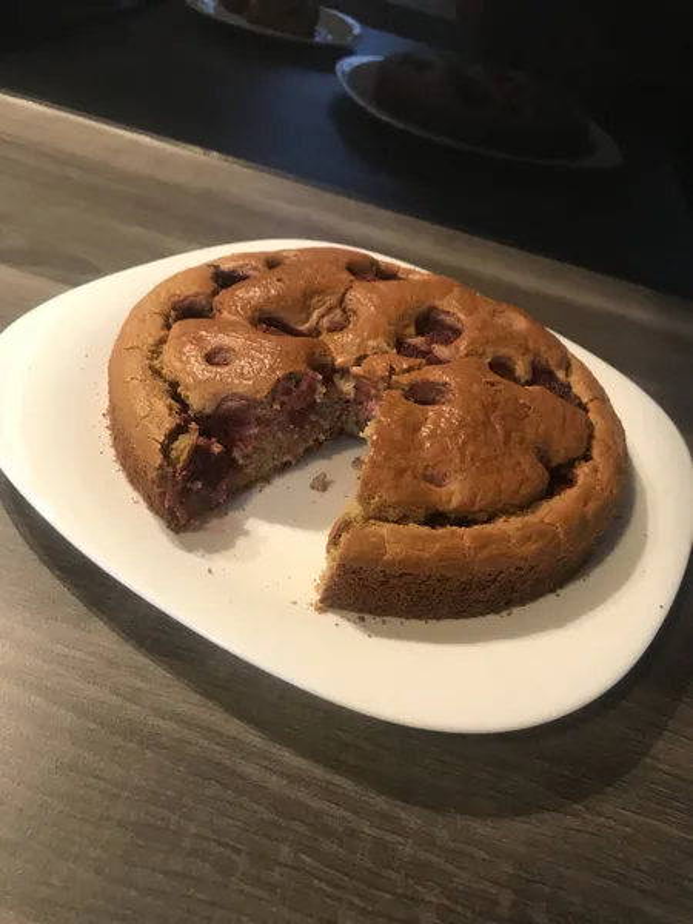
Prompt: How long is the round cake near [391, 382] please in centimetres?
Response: ~23.5 centimeters.

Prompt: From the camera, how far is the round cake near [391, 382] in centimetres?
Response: ~60.5 centimeters.

